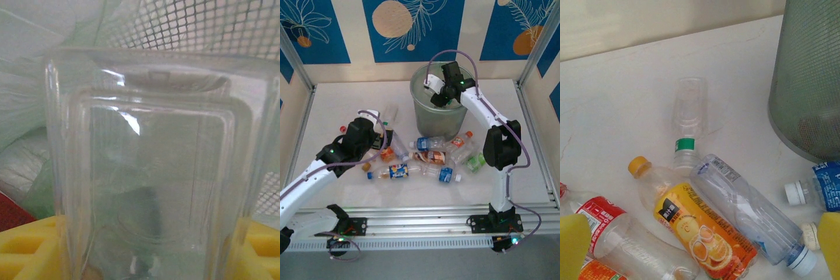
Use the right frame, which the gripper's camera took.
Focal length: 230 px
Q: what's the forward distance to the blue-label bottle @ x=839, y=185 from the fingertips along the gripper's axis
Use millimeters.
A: 155mm ahead.
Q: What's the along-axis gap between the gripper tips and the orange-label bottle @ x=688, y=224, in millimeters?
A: Still 128mm.
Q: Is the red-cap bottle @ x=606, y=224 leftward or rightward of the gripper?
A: Pretty sure it's left.
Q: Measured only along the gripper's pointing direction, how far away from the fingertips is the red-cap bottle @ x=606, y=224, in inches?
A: Approximately 5.1in.
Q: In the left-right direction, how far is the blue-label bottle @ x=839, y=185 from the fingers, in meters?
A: Roughly 0.166m to the right for the blue-label bottle @ x=839, y=185.
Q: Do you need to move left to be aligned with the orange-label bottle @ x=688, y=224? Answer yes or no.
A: yes
